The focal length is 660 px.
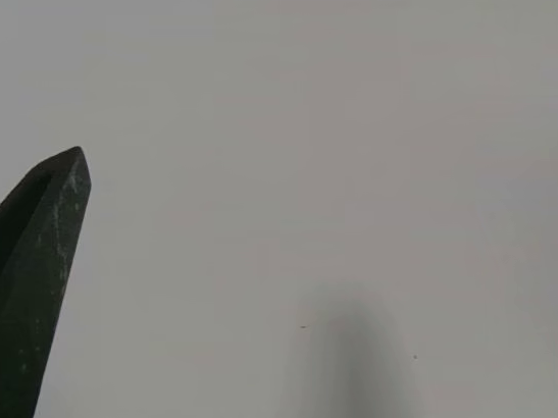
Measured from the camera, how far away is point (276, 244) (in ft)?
0.704

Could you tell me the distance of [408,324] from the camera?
0.194m

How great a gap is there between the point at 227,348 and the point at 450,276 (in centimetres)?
7.2

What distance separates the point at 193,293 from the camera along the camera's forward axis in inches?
8.01

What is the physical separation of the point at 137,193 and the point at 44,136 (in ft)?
0.165

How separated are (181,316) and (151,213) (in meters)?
0.043

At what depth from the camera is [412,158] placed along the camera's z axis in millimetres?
237

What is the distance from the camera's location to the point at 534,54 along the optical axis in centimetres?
27.4

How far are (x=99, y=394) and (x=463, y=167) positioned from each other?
0.142 meters

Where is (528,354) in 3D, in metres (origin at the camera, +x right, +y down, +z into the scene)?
(0.071, 0.041, 0.187)

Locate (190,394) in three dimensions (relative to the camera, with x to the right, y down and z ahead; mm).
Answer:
(-24, 51, 182)

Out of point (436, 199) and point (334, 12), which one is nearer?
point (436, 199)

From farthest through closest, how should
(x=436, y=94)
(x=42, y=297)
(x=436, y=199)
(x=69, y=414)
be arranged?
(x=436, y=94) > (x=436, y=199) > (x=69, y=414) > (x=42, y=297)

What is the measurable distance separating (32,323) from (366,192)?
15.0 centimetres

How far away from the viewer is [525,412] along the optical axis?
17.6cm

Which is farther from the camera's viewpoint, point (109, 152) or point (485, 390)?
point (109, 152)

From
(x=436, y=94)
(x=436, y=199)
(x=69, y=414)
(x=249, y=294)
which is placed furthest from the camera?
(x=436, y=94)

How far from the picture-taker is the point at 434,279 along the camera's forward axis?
0.670ft

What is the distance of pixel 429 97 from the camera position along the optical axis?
25.8 cm

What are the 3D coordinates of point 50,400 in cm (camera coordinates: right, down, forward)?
(-6.3, 5.3, 18.2)

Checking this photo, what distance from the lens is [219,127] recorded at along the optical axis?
251mm

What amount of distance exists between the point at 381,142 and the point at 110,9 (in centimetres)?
14.9

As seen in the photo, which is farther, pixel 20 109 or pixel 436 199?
pixel 20 109
